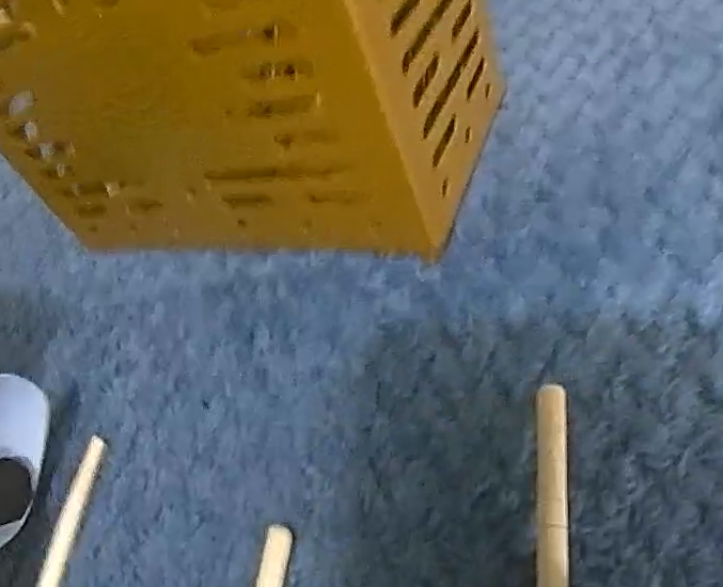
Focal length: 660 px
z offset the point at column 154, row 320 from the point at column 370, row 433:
5 cm
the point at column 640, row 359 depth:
14 cm
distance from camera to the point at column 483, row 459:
14 cm
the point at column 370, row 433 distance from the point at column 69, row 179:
14 cm
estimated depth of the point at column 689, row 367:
14 cm
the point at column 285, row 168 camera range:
17 cm
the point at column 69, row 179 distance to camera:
21 cm
